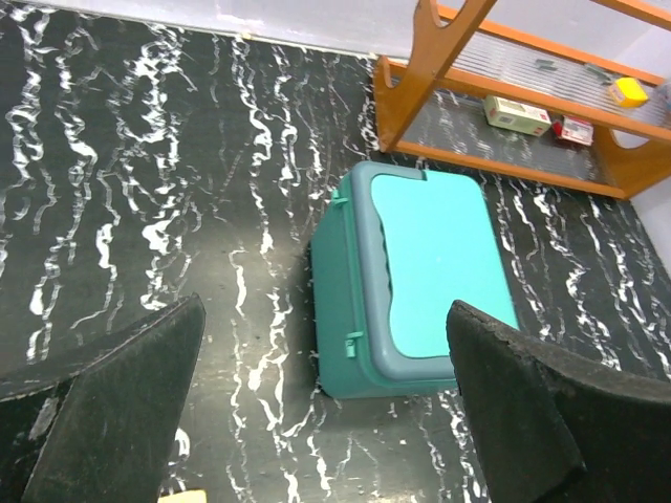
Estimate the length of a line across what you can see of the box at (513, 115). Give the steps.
Real size ≈ 12.2 cm
Edges: (484, 108), (549, 124)
Apparent size = sqrt((549 - 484)^2 + (124 - 108)^2) = 67 px
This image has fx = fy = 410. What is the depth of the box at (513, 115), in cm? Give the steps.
Depth = focal length * real size / apparent size = 410 * 12.2 / 67 = 74.7 cm
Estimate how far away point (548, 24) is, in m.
0.720
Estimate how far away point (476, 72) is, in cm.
52.2
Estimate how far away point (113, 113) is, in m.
0.508
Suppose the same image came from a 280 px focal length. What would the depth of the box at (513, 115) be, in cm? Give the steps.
Depth = focal length * real size / apparent size = 280 * 12.2 / 67 = 51.0 cm
